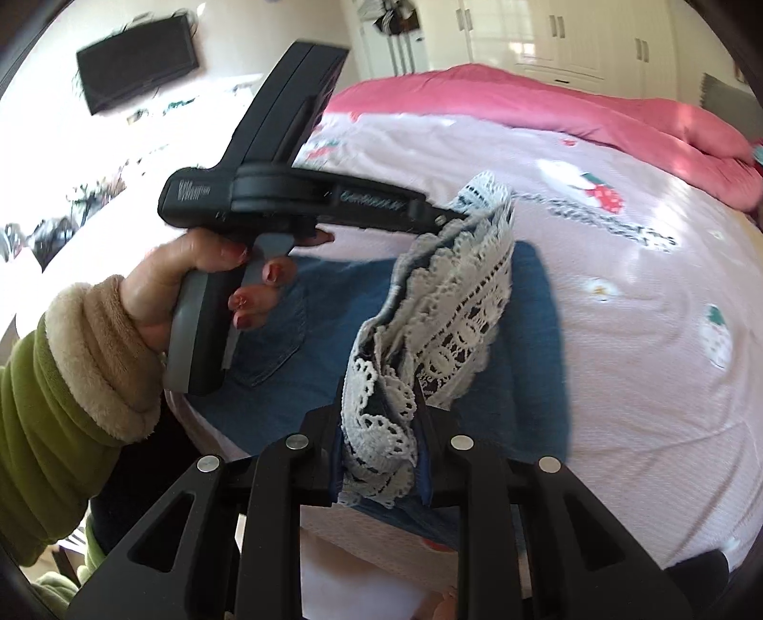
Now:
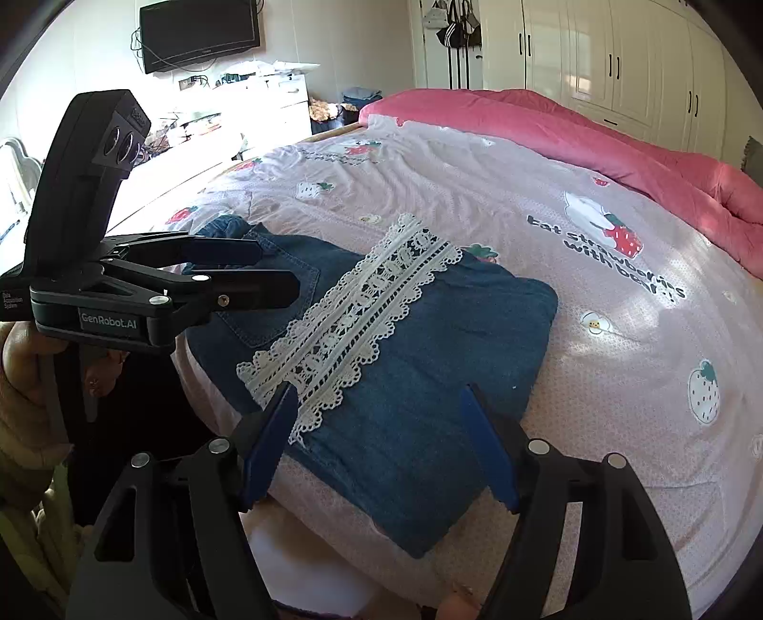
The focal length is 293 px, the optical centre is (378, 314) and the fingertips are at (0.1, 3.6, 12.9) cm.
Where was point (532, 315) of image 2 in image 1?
[535, 292]
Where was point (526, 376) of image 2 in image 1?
[548, 356]
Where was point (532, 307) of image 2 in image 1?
[532, 284]
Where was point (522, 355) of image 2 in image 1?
[537, 335]
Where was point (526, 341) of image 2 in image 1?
[537, 320]
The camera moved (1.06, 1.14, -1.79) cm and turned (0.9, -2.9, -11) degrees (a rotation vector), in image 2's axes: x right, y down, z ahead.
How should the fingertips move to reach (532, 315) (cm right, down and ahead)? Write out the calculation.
Same point in image 1: (535, 292)
Lens distortion: too large to triangulate
Depth by eye ≈ 19.8 cm
Right of the camera ≈ 11.6 cm
Down from the camera ≈ 0.1 cm
From the fingertips = (right, down, depth) - fingertips = (11.6, 0.1, 19.8) - (0.1, 3.6, 12.9) = (11.5, -3.5, 6.9) cm
Is that point where the fingertips would close? no
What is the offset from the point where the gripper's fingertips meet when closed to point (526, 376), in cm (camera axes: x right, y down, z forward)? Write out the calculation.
Same point in image 1: (548, 356)
Lens distortion: too large to triangulate
Depth by eye ≈ 16.8 cm
Right of the camera ≈ 9.5 cm
Down from the camera ≈ 4.0 cm
From the fingertips = (right, down, depth) - fingertips = (9.5, 4.0, 16.8) - (0.1, 3.6, 12.9) = (9.4, 0.4, 3.9) cm
Is that point where the fingertips would close? no
